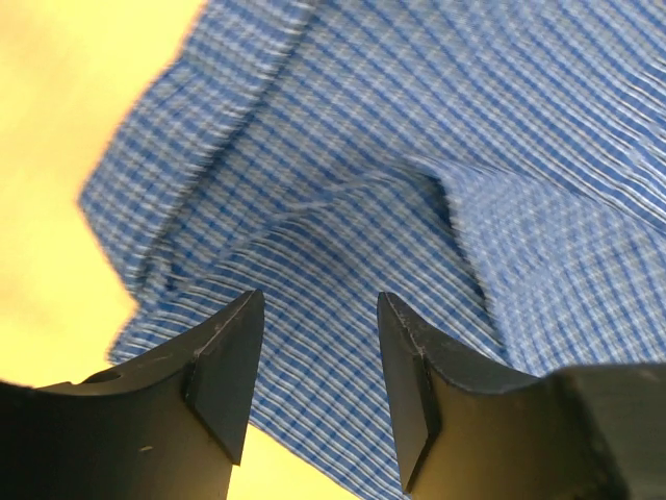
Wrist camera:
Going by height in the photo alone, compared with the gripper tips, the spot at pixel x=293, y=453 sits lower.
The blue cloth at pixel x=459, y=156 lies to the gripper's right.
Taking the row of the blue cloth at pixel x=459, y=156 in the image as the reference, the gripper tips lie below it.
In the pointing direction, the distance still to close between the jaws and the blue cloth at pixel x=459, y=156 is 62 mm.
